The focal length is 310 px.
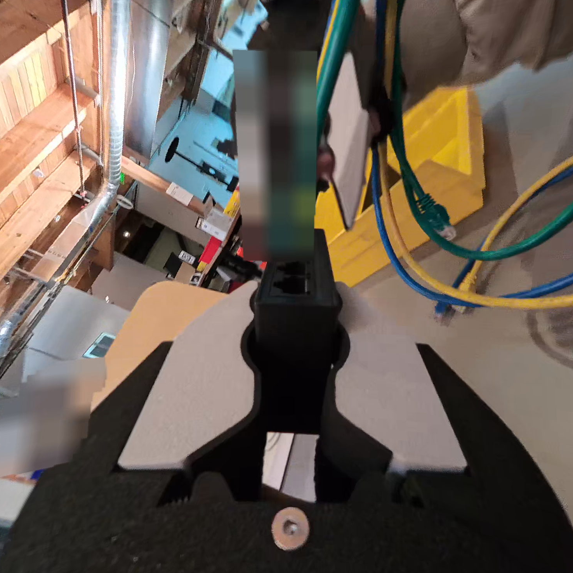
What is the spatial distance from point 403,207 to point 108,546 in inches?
16.58

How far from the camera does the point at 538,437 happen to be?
0.209m

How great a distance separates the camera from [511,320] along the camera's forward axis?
27.0cm

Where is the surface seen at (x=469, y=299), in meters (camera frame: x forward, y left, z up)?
(0.227, -0.136, -0.011)

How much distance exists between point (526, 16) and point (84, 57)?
18.670 ft

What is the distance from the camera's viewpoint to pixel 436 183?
35.7 centimetres

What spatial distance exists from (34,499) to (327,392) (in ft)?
0.198

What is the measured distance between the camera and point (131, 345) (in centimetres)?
51.2

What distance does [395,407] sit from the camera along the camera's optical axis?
2.78 inches

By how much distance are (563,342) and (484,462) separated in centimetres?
23.9

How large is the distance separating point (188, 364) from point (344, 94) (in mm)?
179

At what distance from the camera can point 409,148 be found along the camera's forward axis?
21.04 inches

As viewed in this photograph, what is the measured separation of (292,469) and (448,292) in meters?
0.360

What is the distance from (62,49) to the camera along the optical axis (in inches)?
166.29

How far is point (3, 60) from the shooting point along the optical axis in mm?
3063

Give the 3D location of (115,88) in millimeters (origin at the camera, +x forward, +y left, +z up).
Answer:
(4304, 2173, 2494)

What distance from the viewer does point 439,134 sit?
1.647ft

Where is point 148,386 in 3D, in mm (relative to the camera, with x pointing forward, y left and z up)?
(78, 35, -26)
